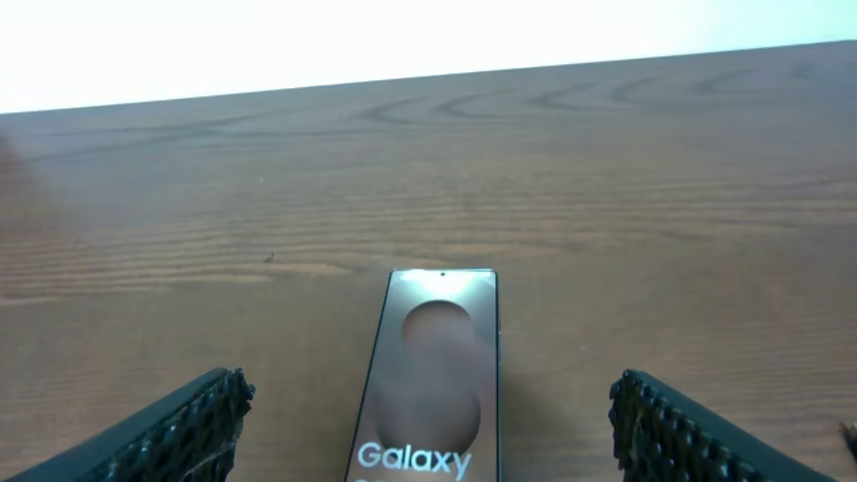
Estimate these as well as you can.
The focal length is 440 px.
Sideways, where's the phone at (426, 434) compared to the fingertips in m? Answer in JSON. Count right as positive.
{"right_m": -0.002}

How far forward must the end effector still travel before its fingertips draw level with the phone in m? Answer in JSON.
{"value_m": 0.087}

